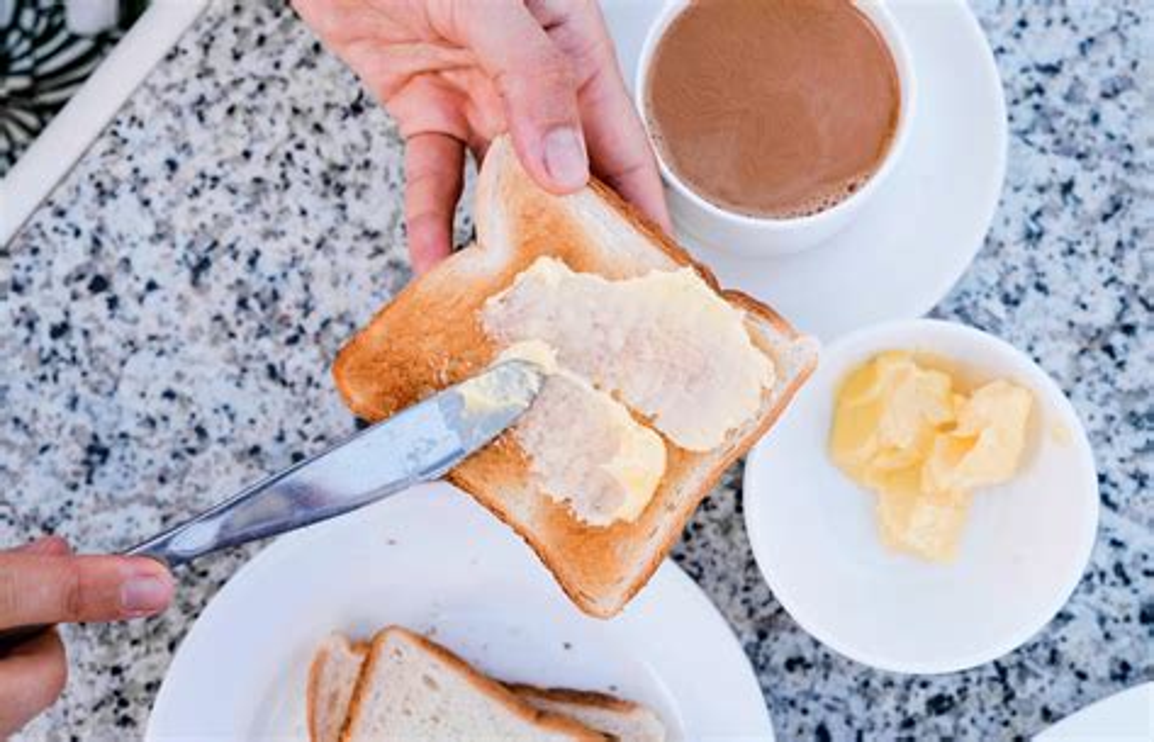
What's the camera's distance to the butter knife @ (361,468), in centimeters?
70.3 cm
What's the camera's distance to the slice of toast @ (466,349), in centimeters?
71.5 cm
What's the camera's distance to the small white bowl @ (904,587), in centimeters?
78.6 cm
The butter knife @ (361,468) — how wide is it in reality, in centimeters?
1.8 cm
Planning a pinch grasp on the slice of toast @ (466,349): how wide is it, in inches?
3.8 in
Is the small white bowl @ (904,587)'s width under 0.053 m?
No
